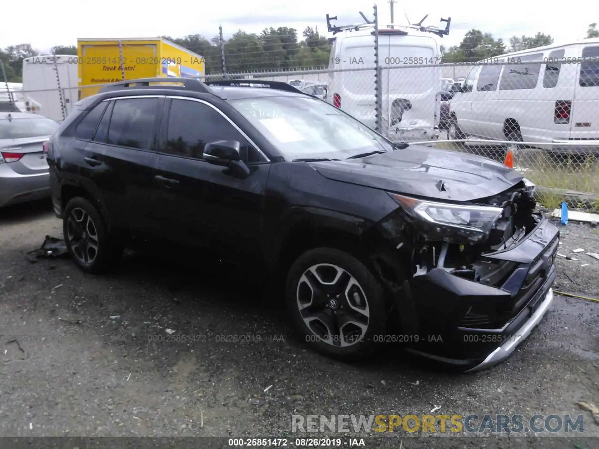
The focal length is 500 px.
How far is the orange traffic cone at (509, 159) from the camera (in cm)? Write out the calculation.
Edge pixels: (509, 148), (508, 167)
Physical span: about 23.3 cm
Span in the image = sqrt((509 - 508)^2 + (167 - 148)^2) = 19 px
Distance from the camera = focal length * physical span / span in the image = 500 * 23.3 / 19 = 613.2 cm
